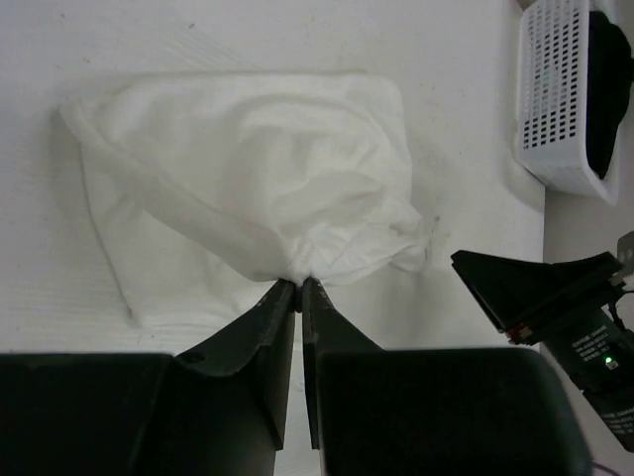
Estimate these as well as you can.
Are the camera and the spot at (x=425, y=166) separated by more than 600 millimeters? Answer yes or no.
no

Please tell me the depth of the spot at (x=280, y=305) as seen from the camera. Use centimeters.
11.2

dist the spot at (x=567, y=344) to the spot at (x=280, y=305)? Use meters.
0.305

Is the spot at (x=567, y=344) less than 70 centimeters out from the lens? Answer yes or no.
yes

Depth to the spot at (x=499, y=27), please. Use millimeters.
601

